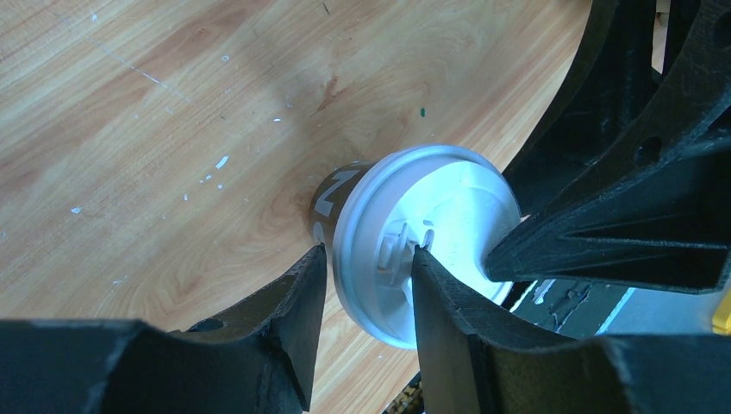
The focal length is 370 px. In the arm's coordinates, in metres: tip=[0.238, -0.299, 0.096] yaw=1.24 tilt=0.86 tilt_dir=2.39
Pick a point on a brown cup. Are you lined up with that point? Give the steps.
Brown cup: pixel (334, 191)
Going straight down, the gripper lands at: (368, 254)
Offset right in the image ≈ 0.005 m, after correcting for the viewing angle (in raw pixels, the point is left of the landing spot)
Offset up in the image ≈ 0.021 m
Image right, in the arm's axes = (cos(yaw), sin(yaw)) = (cos(1.24), sin(1.24)) = (0.325, 0.946)
Image up, in the arm's axes = (-sin(yaw), cos(yaw)) = (-0.946, 0.325)
Move = offset right * image right + offset up * image up = 0.005 * (0.325, 0.946) + 0.021 * (-0.946, 0.325) = (-0.018, 0.012) m
Target = tip + move = (0.238, -0.299) + (-0.018, 0.012) = (0.220, -0.287) m
Distance to move = sqrt((-0.018)^2 + 0.012^2) = 0.022 m
Lined up (within 0.02 m)? 0.022 >= 0.02, so no
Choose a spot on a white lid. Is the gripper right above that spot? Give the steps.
White lid: pixel (433, 194)
Going straight down, the gripper lands at: (368, 254)
Offset right in the image ≈ 0.021 m
Offset up in the image ≈ 0.025 m
Image right, in the arm's axes = (cos(yaw), sin(yaw)) = (cos(1.24), sin(1.24)) = (0.325, 0.946)
Image up, in the arm's axes = (-sin(yaw), cos(yaw)) = (-0.946, 0.325)
Move = offset right * image right + offset up * image up = 0.021 * (0.325, 0.946) + 0.025 * (-0.946, 0.325) = (-0.017, 0.028) m
Target = tip + move = (0.238, -0.299) + (-0.017, 0.028) = (0.221, -0.271) m
Distance to move = sqrt((-0.017)^2 + 0.028^2) = 0.033 m
Lined up (within 0.02 m)? 0.033 >= 0.02, so no
